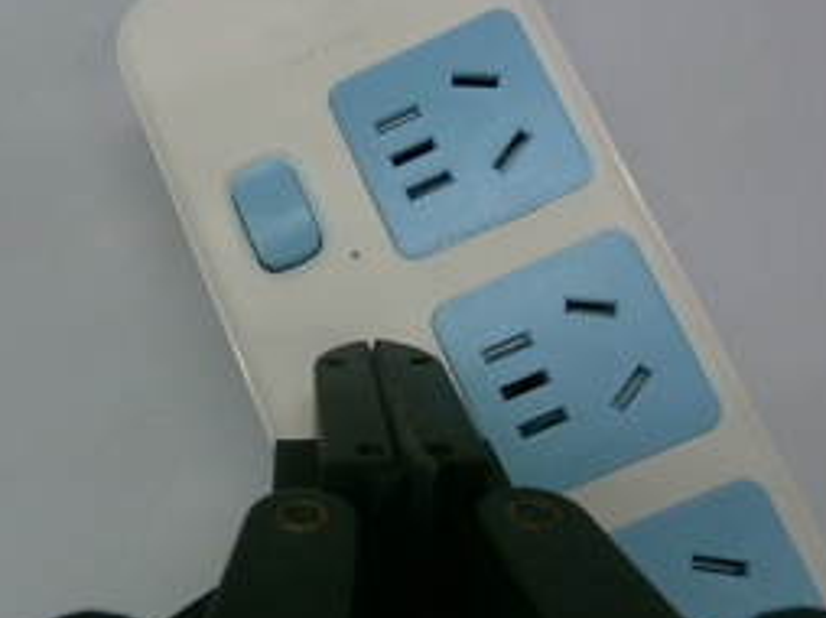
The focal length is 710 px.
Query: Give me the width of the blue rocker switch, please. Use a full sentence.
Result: The breadth of the blue rocker switch is about 0.4 inches.
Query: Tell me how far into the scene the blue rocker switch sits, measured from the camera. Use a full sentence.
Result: Seen from the camera, the blue rocker switch lies at a depth of 4.6 inches.
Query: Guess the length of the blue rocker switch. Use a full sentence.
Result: Lengthwise, the blue rocker switch comes in at around 0.7 inches.
